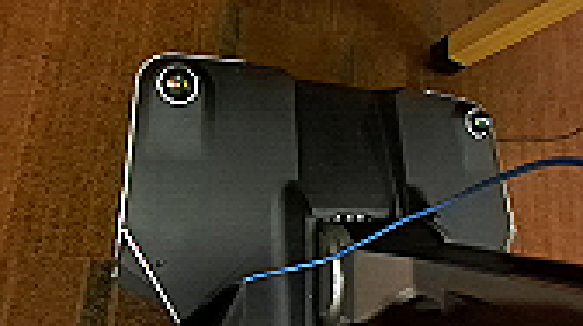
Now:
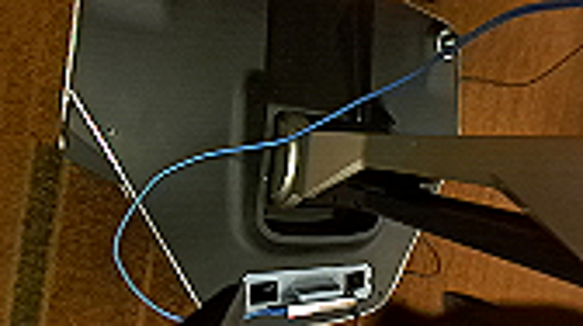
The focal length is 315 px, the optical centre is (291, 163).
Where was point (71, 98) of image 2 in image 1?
[123, 237]
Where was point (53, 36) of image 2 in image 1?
[109, 161]
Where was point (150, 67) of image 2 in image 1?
[194, 194]
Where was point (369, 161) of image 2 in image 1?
[420, 289]
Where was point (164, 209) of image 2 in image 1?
out of view
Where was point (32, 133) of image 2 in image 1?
[88, 252]
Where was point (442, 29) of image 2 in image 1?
[469, 109]
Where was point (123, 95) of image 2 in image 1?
[169, 225]
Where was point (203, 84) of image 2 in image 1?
[242, 203]
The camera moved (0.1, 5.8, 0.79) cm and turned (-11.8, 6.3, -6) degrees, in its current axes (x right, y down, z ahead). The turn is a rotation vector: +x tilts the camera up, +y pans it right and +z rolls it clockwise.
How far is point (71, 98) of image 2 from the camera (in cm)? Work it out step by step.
Same point in image 1: (123, 237)
Lens distortion: small
Corrected for the turn = (123, 237) rotated by (11.8, -6.3, 6) degrees = (76, 153)
Parallax in y = 153 - 98 = 55 px
Pixels from centre = 153 - 163 = -10 px
Depth = (focal length × move down - pixels from centre × move ahead) / parallax = (315 × 5.8 - (-10) × 0.79) / 55 = (1827 - (-7.9)) / 55 = 1834.9 / 55 = 33.4 cm
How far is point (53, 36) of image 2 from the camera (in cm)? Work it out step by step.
Same point in image 1: (109, 161)
Lens distortion: small
Corrected for the turn = (109, 161) rotated by (11.8, -6.3, 6) degrees = (58, 69)
Parallax in y = 69 - 36 = 33 px
Pixels from centre = 69 - 163 = -94 px
Depth = (focal length × move down - pixels from centre × move ahead) / parallax = (315 × 5.8 - (-94) × 0.79) / 33 = (1827 - (-74.26)) / 33 = 1901.26 / 33 = 57.6 cm
